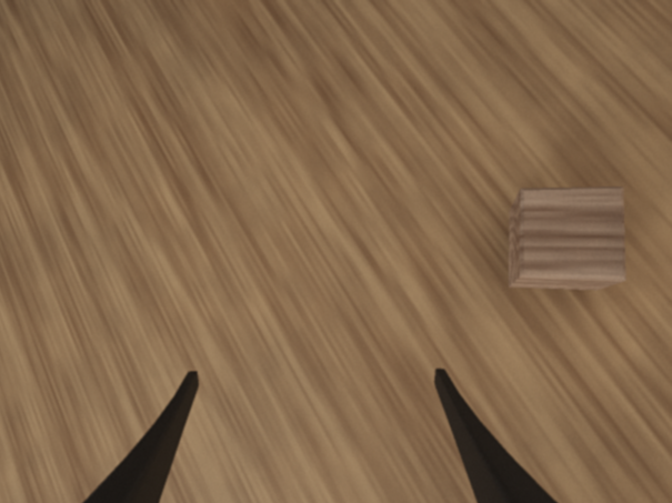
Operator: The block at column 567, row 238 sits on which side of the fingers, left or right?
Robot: Right
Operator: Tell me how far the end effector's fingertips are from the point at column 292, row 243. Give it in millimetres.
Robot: 102 mm
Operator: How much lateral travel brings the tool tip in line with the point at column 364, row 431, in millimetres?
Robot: Right: 23 mm
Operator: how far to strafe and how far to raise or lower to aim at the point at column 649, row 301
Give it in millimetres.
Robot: Right: 141 mm / up: 5 mm
